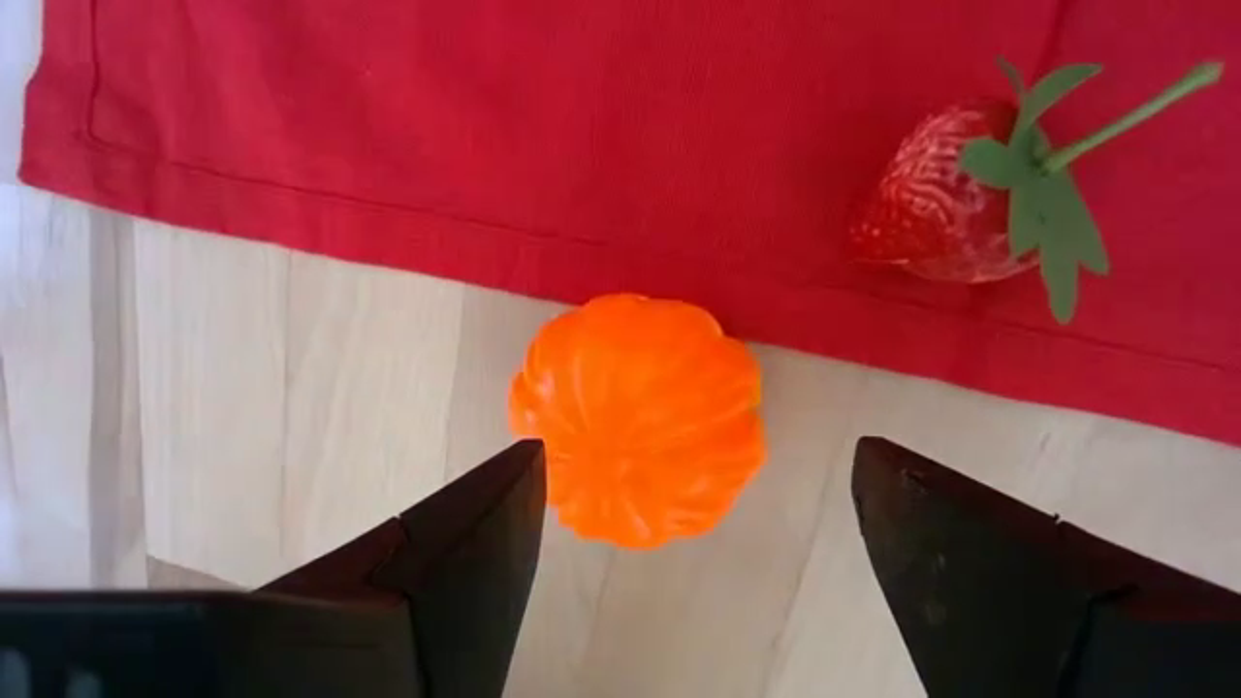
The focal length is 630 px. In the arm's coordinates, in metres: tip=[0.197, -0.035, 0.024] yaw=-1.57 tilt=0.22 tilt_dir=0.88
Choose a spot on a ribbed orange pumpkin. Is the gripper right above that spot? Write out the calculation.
Ribbed orange pumpkin: at (636, 419)
Spot straight below the gripper: (683, 463)
Offset right in the picture ≈ -0.009 m
Offset up in the picture ≈ 0.008 m
Picture right, in the arm's axes = (cos(yaw), sin(yaw)) = (cos(-1.57), sin(-1.57)) = (0.001, -1.000)
Picture up, in the arm's axes = (-sin(yaw), cos(yaw)) = (1.000, 0.001)
Move = offset right × picture right + offset up × picture up = -0.009 × (0.001, -1.000) + 0.008 × (1.000, 0.001) = (0.008, 0.009) m
Goal = tip + move = (0.197, -0.035) + (0.008, 0.009) = (0.205, -0.026) m
Distance to move = √(0.008² + 0.009²) = 0.012 m
Lined up (within 0.02 m)? 0.012 < 0.02, so yes
